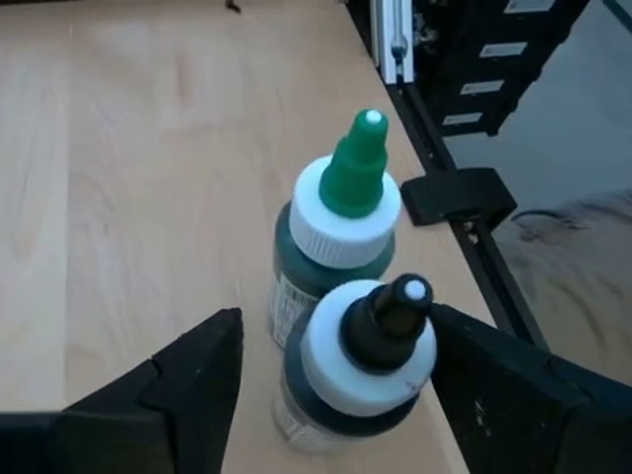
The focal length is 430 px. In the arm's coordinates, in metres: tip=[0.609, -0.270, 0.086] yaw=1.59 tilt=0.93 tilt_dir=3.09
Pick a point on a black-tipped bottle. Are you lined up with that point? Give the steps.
Black-tipped bottle: at (360, 356)
Where the gripper would land, going straight down: (329, 315)
Offset right in the image ≈ 0.001 m
Offset up in the image ≈ -0.019 m
Image right, in the arm's axes = (cos(yaw), sin(yaw)) = (cos(1.59), sin(1.59)) = (-0.019, 1.000)
Image up, in the arm's axes = (-sin(yaw), cos(yaw)) = (-1.000, -0.019)
Move = offset right × image right + offset up × image up = 0.001 × (-0.019, 1.000) + (-0.019) × (-1.000, -0.019) = (0.019, 0.001) m
New position = tip + move = (0.609, -0.270) + (0.019, 0.001) = (0.628, -0.269) m
Length of the move = √(0.019² + 0.001²) = 0.019 m
Lined up (within 0.02 m)? 0.019 < 0.02, so yes
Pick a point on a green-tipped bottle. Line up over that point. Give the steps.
Green-tipped bottle: at (339, 244)
Where the gripper would land, going straight down: (329, 315)
Offset right in the image ≈ -0.001 m
Offset up in the image ≈ 0.009 m
Image right, in the arm's axes = (cos(yaw), sin(yaw)) = (cos(1.59), sin(1.59)) = (-0.019, 1.000)
Image up, in the arm's axes = (-sin(yaw), cos(yaw)) = (-1.000, -0.019)
Move = offset right × image right + offset up × image up = -0.001 × (-0.019, 1.000) + 0.009 × (-1.000, -0.019) = (-0.009, -0.001) m
New position = tip + move = (0.609, -0.270) + (-0.009, -0.001) = (0.600, -0.271) m
Length of the move = √((-0.009)² + (-0.001)²) = 0.009 m
Lined up before the move (within 0.02 m)? 0.009 < 0.02, so yes
